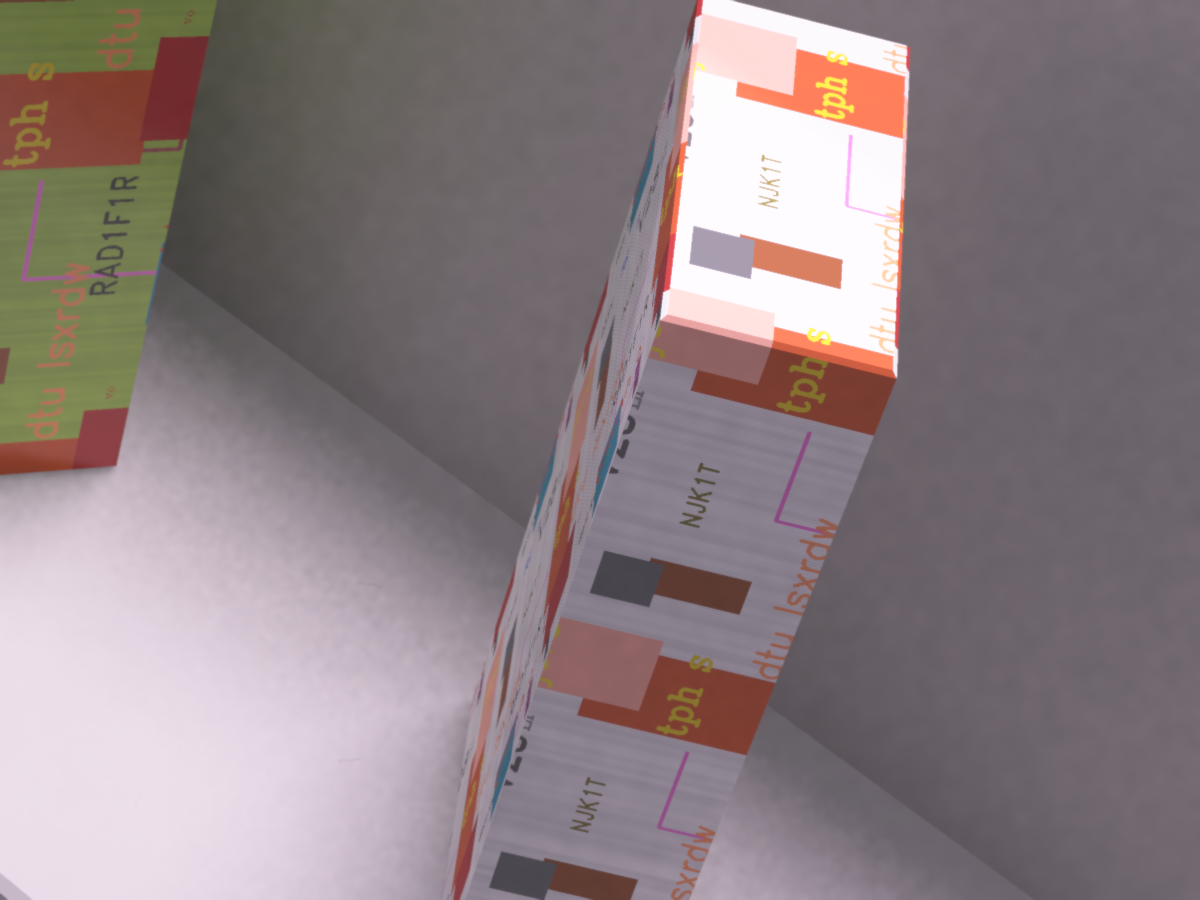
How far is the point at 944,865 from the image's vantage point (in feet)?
2.40

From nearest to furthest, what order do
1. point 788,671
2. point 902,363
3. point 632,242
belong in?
point 632,242, point 902,363, point 788,671

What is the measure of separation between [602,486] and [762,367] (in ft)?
0.12

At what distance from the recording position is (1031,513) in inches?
27.08

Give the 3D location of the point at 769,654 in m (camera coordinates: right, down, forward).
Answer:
(0.027, 0.033, 0.597)

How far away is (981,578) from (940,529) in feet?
0.04

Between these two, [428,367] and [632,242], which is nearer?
[632,242]

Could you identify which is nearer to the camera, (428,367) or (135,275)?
(135,275)

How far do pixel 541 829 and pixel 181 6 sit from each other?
166 millimetres

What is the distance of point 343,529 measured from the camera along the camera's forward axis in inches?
29.90

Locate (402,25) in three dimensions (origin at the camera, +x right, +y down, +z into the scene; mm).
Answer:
(-39, -84, 731)

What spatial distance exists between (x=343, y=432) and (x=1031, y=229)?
182 mm

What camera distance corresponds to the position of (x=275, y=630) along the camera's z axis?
2.408ft

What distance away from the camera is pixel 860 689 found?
0.73 metres

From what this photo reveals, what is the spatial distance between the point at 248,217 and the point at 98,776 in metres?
0.14

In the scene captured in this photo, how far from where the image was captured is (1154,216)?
2.106 ft

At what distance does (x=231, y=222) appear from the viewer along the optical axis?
78.7cm

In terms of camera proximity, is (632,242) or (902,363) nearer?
(632,242)

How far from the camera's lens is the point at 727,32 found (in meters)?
0.61

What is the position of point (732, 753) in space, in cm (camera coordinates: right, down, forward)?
(2.2, 5.0, 61.3)

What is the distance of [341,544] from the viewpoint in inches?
29.77

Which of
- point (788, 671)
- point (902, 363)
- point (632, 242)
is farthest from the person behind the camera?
point (788, 671)

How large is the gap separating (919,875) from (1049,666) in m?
0.06
